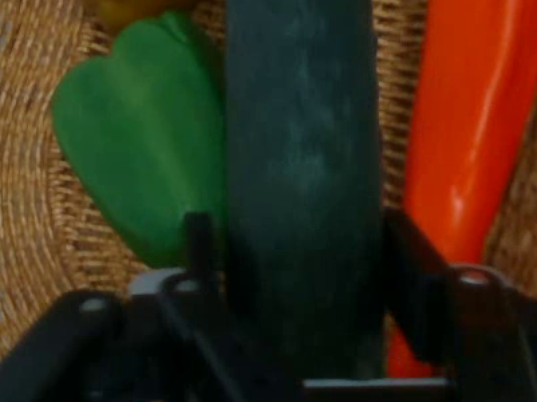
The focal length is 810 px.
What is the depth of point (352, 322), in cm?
16.9
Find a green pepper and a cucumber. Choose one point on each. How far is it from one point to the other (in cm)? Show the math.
Green pepper: pixel (139, 110), depth: about 26.0 cm
Cucumber: pixel (303, 113), depth: about 16.9 cm
Offset across the image: about 3.7 cm
Depth offset = 26.0 - 16.9 = 9.1 cm
Total distance = sqrt(offset across the image^2 + depth offset^2) = sqrt(3.7^2 + 9.1^2) = 9.8 cm
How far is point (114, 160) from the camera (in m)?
0.264
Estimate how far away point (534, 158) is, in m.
0.269
